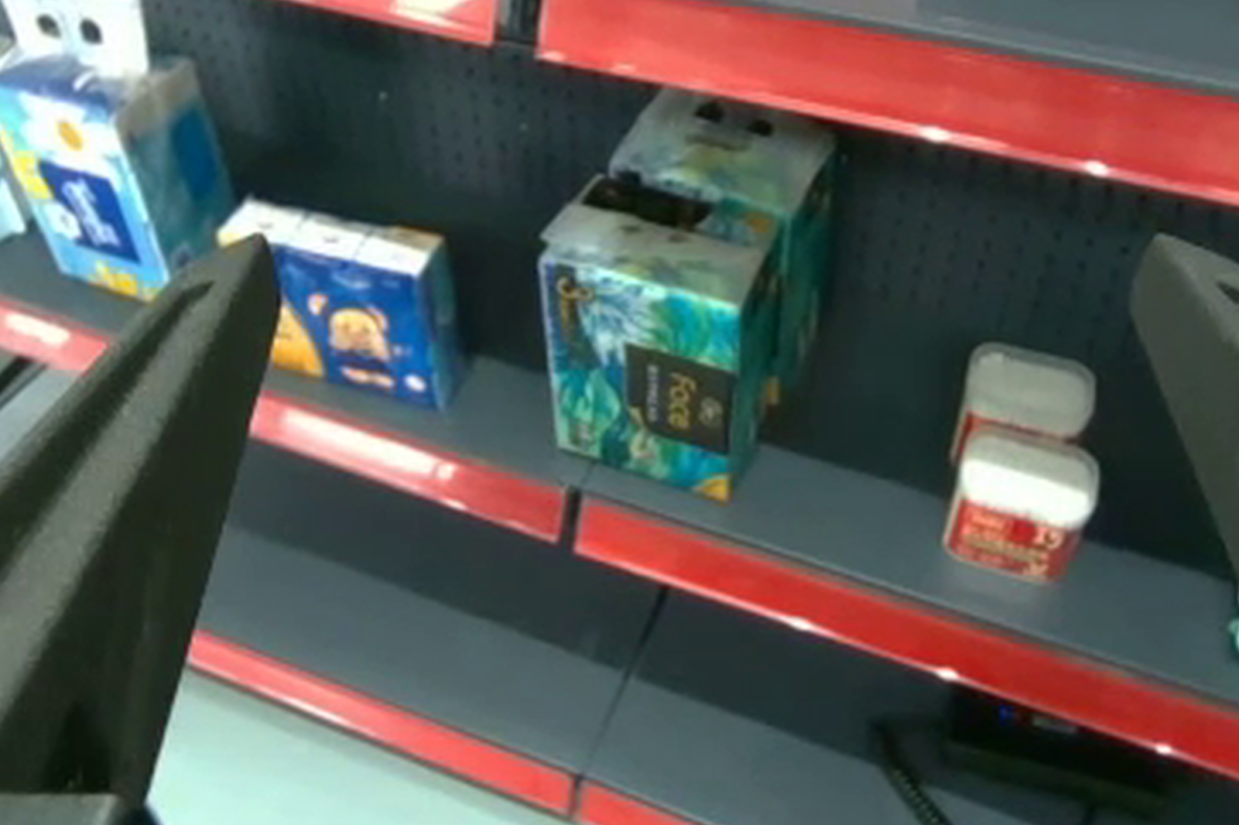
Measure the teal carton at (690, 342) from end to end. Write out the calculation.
True size ≈ 14.1 cm
Opposite edges: (546, 314), (768, 358)
Size in the image = sqrt((768 - 546)^2 + (358 - 314)^2) = 226 px
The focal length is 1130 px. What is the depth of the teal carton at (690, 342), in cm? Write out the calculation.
Distance from the camera = focal length * true size / size in the image = 1130 * 14.1 / 226 = 70.5 cm
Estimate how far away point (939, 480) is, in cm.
78.2
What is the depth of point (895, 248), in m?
0.81
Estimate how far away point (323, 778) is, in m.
1.03
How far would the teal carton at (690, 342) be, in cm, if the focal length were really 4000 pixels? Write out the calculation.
Distance from the camera = focal length * true size / size in the image = 4000 * 14.1 / 226 = 249.6 cm
